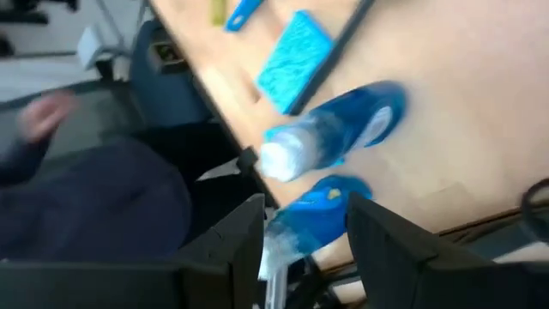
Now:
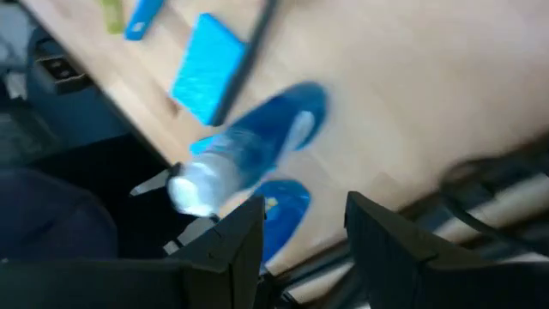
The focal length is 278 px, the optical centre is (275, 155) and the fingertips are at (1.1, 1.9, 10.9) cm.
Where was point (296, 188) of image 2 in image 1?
[359, 184]
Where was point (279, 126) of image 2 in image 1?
[358, 116]
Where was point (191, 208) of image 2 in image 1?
[277, 171]
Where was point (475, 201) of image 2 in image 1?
out of view
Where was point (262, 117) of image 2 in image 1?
[343, 104]
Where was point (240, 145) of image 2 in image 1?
[323, 125]
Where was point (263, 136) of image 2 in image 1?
[344, 122]
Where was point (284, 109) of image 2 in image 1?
[364, 101]
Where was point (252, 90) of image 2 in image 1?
[332, 85]
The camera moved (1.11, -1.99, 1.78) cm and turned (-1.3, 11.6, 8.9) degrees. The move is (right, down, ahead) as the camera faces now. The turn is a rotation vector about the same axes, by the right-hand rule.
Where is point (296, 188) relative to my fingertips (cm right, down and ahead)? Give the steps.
Match in image 1: (359, 184)
Lens distortion: small
Corrected for the turn = (359, 184) rotated by (1.3, -11.6, -8.9) degrees = (303, 168)
Disparity in y = 168 - 188 = -20 px
Pixels from centre = 168 - 155 = 13 px
Depth = (focal length * move down - pixels from centre * move ahead) / disparity = (278 * (-1.99) - 13 * 1.78) / (-20) = (-553.22 - 23.14) / (-20) = -576.36 / (-20) = 28.8 cm
Right of the camera = (x - centre x) * depth / focal length = (296 - 275) * 28.8 / 278 = 2.2 cm
Down from the camera = (y - centre y) * depth / focal length = (188 - 155) * 28.8 / 278 = 3.4 cm
Offset = (right, down, depth) - fingertips = (2.2, 3.4, 28.8) - (1.1, 1.9, 10.9) = (1.1, 1.5, 17.9) cm
Between the fingers? no
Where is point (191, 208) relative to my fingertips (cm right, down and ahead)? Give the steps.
Match in image 1: (277, 171)
Lens distortion: small
Corrected for the turn = (277, 171) rotated by (1.3, -11.6, -8.9) degrees = (222, 169)
Disparity in y = 169 - 208 = -39 px
Pixels from centre = 169 - 155 = 14 px
Depth = (focal length * move down - pixels from centre * move ahead) / disparity = (278 * (-1.99) - 14 * 1.78) / (-39) = (-553.22 - 24.92) / (-39) = -578.14 / (-39) = 14.8 cm
Right of the camera = (x - centre x) * depth / focal length = (191 - 275) * 14.8 / 278 = -4.5 cm
Down from the camera = (y - centre y) * depth / focal length = (208 - 155) * 14.8 / 278 = 2.8 cm
Offset = (right, down, depth) - fingertips = (-4.5, 2.8, 14.8) - (1.1, 1.9, 10.9) = (-5.6, 0.9, 3.9) cm
Between the fingers? no
